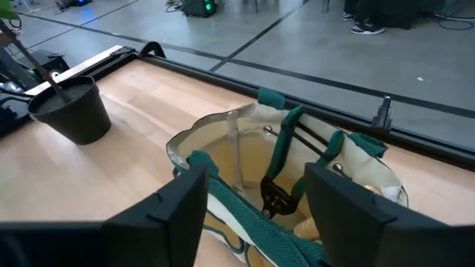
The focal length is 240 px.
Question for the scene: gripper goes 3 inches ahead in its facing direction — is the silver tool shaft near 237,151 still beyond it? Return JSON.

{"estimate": true}

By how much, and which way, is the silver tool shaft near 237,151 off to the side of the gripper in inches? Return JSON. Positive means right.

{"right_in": -0.4}

